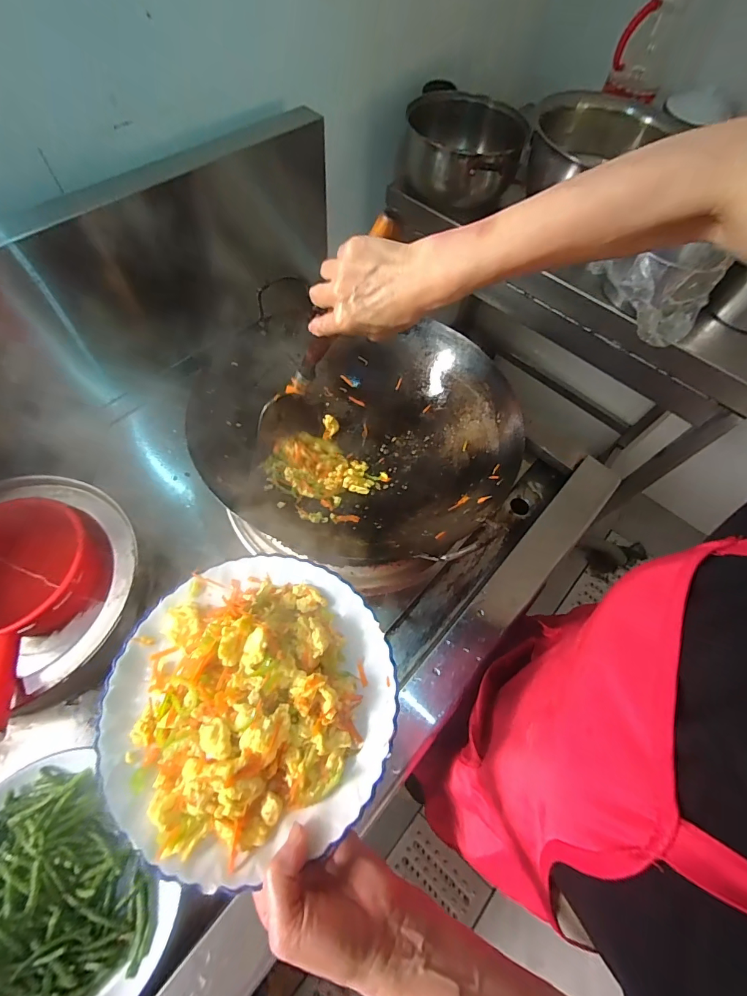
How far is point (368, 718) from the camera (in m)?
0.307
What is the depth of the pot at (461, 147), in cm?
80.4
